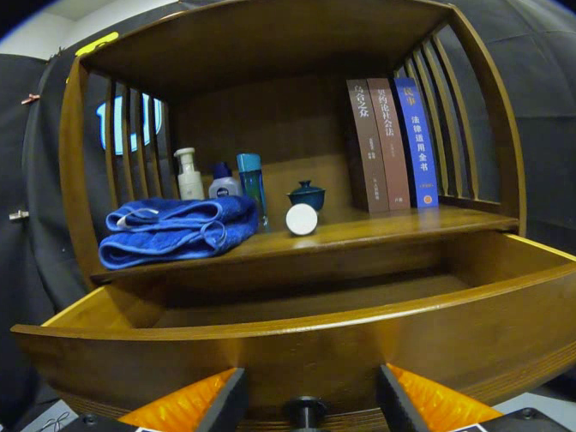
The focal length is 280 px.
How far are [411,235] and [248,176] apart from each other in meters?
0.30

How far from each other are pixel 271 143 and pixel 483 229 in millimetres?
466

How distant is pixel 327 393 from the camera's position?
12.4 cm

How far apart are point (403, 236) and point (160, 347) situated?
0.23 m

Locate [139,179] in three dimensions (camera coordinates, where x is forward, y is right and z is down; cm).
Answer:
(44.8, -26.2, -8.4)

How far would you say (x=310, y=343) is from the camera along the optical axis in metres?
0.12

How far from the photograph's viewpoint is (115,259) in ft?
0.94

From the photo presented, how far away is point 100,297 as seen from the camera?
26.1cm

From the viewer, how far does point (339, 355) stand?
122mm

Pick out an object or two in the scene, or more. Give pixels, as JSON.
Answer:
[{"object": "white floor", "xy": [561, 417]}]

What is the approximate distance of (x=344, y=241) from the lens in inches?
10.36

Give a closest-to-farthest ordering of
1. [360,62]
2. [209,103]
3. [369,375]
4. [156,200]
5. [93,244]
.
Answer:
[369,375], [93,244], [156,200], [360,62], [209,103]

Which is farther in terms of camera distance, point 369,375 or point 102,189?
point 102,189

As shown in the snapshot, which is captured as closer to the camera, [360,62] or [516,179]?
[516,179]

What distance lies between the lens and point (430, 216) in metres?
0.33

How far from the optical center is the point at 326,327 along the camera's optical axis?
0.399 ft

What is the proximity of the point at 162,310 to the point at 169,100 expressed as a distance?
53.6 centimetres

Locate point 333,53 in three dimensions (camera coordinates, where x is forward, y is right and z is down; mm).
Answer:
(464, 78, -377)
